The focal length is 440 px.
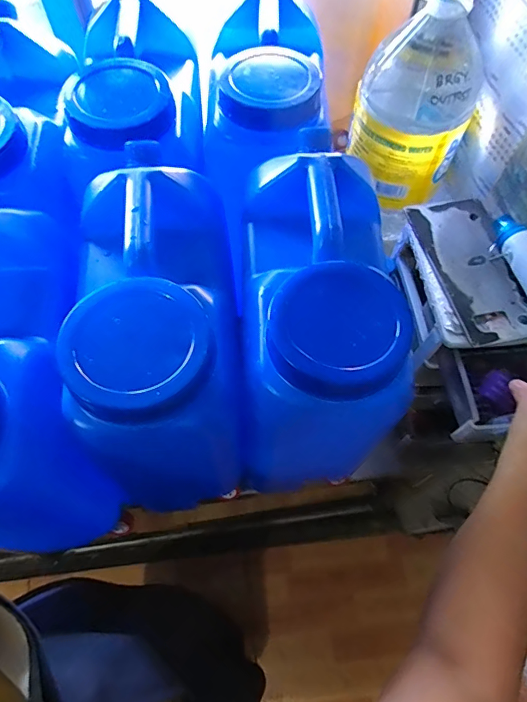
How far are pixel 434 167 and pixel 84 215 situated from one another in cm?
63.2

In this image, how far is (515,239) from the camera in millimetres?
611

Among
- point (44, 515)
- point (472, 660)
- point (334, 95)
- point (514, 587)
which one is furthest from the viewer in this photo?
point (334, 95)

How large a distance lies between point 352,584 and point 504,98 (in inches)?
47.07

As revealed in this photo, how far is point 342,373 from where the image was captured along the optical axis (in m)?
0.360

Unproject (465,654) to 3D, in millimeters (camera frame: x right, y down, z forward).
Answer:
(148, 222, 314)

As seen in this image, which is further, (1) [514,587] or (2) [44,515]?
(2) [44,515]

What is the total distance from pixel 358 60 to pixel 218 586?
4.554 ft

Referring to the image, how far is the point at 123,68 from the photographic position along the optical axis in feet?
1.798

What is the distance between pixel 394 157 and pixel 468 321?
1.242 ft

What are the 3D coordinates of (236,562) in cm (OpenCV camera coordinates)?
(-8.2, 63.6, 129.4)

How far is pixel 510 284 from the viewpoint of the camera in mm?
627

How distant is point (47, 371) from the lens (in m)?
0.404

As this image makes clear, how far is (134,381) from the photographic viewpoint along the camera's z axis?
1.102 ft

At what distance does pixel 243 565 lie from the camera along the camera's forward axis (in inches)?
50.72

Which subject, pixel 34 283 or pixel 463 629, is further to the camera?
pixel 34 283

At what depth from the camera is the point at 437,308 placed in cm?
60.3

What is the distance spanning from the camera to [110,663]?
273 millimetres

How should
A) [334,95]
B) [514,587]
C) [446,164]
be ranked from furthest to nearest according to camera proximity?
[334,95] > [446,164] > [514,587]

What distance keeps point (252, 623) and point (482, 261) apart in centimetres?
110.6

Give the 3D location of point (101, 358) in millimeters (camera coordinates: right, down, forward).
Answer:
(-127, 7, 346)

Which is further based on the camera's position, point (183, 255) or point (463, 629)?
point (183, 255)

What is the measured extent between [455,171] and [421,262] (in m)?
0.376
